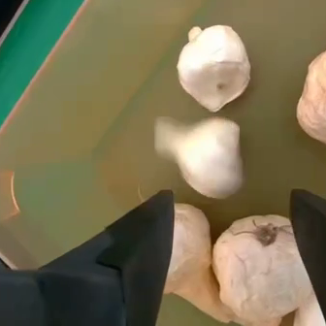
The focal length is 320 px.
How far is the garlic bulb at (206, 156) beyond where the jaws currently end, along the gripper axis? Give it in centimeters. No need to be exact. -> ~4 cm.
